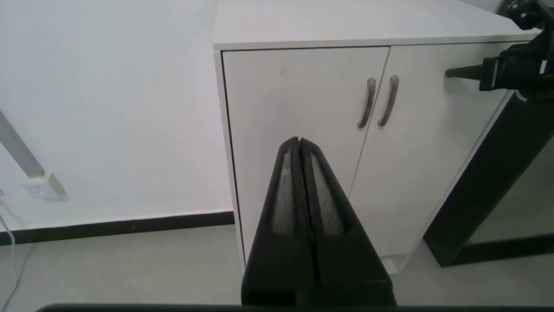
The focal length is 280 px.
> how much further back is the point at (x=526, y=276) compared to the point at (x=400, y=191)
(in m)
0.311 m
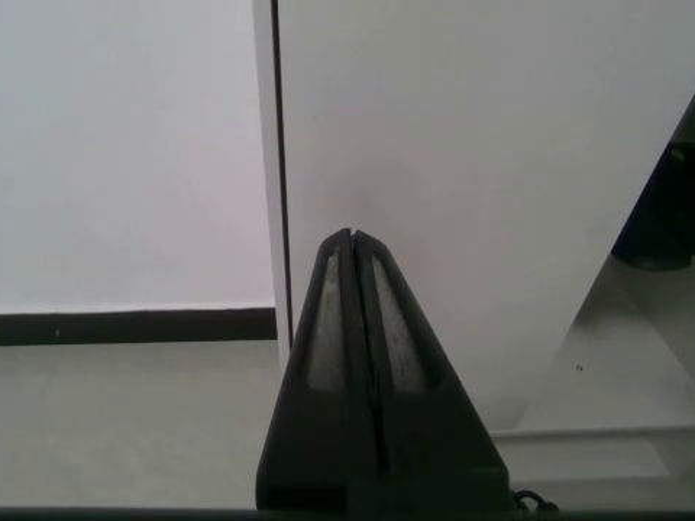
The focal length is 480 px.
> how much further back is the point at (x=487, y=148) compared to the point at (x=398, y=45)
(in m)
0.048 m
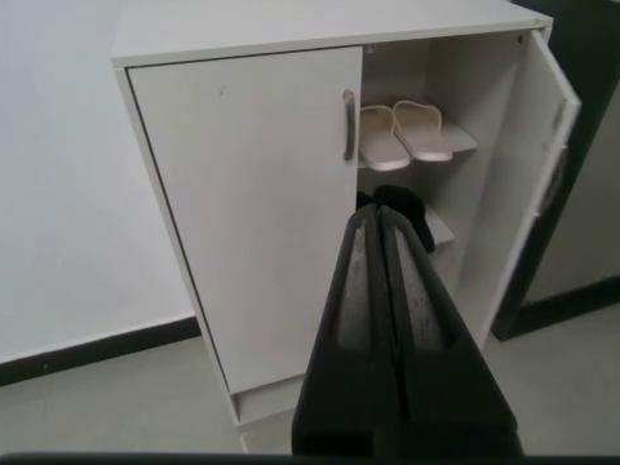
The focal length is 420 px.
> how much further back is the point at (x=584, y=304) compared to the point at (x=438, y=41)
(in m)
0.293 m
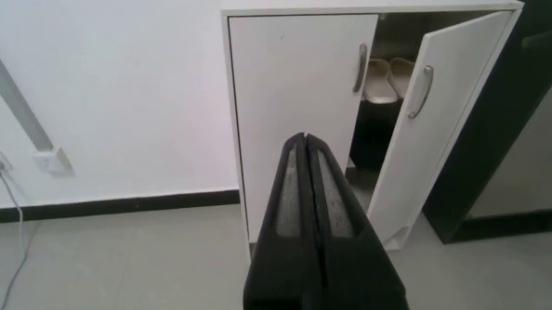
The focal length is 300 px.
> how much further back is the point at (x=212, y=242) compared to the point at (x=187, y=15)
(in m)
0.301 m
